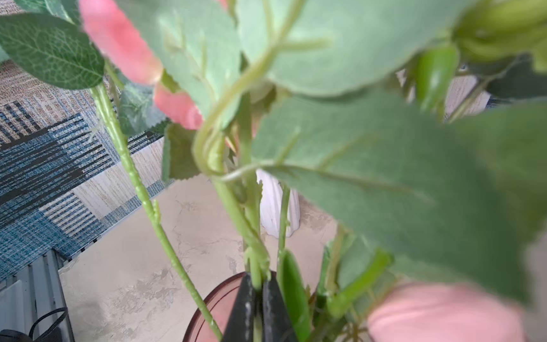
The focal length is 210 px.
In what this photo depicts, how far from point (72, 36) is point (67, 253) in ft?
2.216

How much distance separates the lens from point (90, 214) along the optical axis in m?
0.546

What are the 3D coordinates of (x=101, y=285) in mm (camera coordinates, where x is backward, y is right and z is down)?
(-419, -351, 218)

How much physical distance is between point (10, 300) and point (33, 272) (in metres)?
0.055

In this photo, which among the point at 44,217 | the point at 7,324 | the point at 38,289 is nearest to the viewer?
the point at 7,324

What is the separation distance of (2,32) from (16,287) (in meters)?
0.647

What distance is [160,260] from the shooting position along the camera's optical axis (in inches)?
17.33

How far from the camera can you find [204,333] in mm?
153

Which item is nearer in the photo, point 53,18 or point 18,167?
point 53,18

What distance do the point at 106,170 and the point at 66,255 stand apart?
0.231m

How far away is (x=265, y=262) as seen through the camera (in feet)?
0.288

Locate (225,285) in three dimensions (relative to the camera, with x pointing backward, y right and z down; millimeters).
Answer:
(-171, -39, 85)

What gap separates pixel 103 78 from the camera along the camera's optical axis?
12.3 cm

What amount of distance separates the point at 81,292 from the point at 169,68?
56.6cm

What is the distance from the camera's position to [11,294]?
0.426 meters

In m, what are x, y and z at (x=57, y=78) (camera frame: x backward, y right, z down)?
(-0.097, -0.107, -0.043)

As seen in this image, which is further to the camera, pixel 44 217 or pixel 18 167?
pixel 44 217

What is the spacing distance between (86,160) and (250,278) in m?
0.618

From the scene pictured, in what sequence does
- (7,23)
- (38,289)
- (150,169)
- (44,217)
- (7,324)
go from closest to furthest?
(7,23) < (7,324) < (38,289) < (44,217) < (150,169)

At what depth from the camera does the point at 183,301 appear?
0.376 m

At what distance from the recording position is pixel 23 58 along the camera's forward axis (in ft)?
0.282

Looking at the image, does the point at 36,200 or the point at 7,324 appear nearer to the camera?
the point at 7,324

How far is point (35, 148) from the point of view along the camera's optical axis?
424 millimetres
